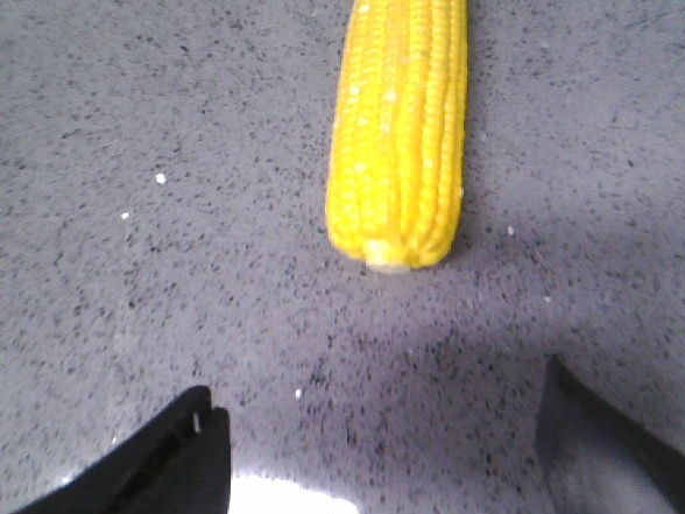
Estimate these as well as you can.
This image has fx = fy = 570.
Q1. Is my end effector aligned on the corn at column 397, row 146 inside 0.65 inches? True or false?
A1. False

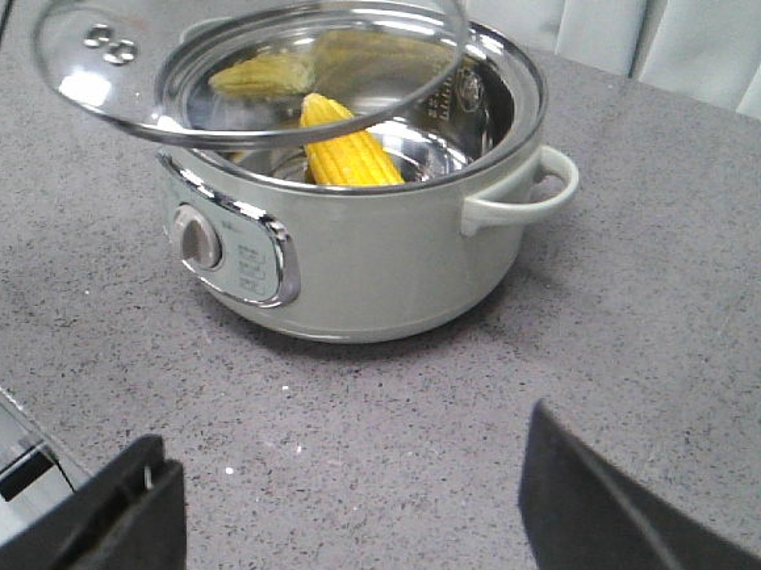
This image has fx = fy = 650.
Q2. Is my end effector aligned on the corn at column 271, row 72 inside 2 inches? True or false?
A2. False

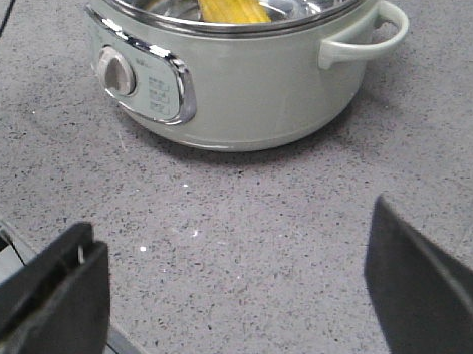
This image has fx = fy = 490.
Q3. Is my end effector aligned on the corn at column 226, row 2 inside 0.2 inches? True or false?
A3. False

